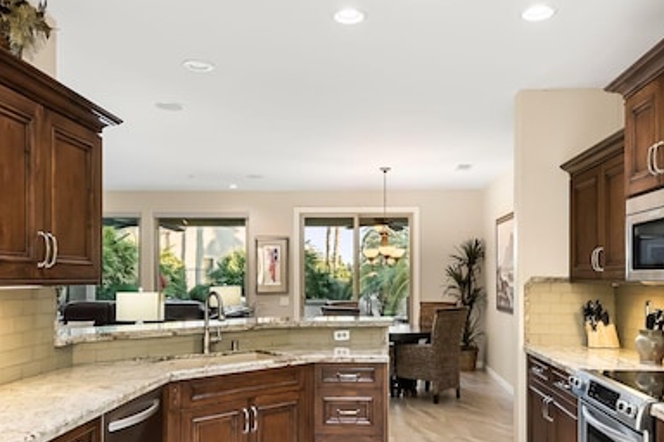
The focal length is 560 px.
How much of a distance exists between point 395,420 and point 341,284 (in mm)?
3589

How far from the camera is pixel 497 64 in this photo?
358cm

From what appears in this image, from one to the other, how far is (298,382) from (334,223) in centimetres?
556

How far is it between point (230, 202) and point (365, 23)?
20.6 feet

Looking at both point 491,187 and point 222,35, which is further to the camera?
point 491,187

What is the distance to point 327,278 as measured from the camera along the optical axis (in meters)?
8.77

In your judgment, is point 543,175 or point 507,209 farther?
point 507,209

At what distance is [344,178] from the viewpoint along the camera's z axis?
7.70 meters

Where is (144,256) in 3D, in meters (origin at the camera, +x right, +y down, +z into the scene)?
(-2.94, 0.58, 8.98)

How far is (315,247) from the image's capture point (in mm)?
8826

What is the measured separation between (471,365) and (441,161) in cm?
309

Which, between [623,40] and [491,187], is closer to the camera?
[623,40]

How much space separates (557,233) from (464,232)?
15.0ft

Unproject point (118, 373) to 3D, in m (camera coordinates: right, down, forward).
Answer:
(-1.08, 0.78, 2.84)

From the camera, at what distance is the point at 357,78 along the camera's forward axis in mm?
3861

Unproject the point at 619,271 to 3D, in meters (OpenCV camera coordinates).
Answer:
(1.65, 0.29, 3.14)

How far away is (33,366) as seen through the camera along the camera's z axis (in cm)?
275

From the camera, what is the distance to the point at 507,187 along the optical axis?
691cm

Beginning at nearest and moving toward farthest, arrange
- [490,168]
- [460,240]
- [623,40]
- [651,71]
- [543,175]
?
[651,71], [623,40], [543,175], [490,168], [460,240]

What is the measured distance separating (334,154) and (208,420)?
376 centimetres

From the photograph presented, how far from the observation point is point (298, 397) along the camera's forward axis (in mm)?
3365

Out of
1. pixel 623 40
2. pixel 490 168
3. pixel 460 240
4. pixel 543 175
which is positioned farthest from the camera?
pixel 460 240

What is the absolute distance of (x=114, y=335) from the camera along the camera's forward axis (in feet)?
10.4
